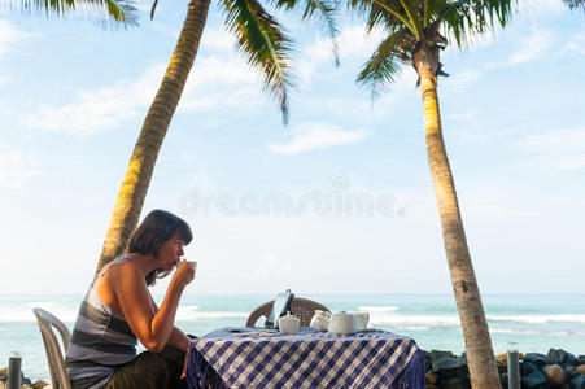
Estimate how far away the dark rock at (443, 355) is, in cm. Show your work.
Opposite edges: (430, 355), (455, 355)
Real size ≈ 32.2 cm
Apparent size = 455 − 430 = 25 px
Focal length ≈ 560 px
Distance = focal length × real size ÷ apparent size = 560 × 32.2 ÷ 25 = 721.3 cm
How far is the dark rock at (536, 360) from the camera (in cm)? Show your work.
Opposite edges: (523, 357), (549, 362)
Real size ≈ 33.3 cm
Apparent size = √((549 − 523)² + (362 − 357)²) = 26 px
Distance = focal length × real size ÷ apparent size = 560 × 33.3 ÷ 26 = 717.2 cm
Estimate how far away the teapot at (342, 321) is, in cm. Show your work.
Opposite edges: (328, 324), (357, 324)
Real size ≈ 15.0 cm
Apparent size = 357 − 328 = 29 px
Distance = focal length × real size ÷ apparent size = 560 × 15.0 ÷ 29 = 289.7 cm
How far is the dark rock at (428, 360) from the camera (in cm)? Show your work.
Opposite edges: (426, 350), (429, 370)
Real size ≈ 24.5 cm
Apparent size = √((429 − 426)² + (370 − 350)²) = 20 px
Distance = focal length × real size ÷ apparent size = 560 × 24.5 ÷ 20 = 686.0 cm
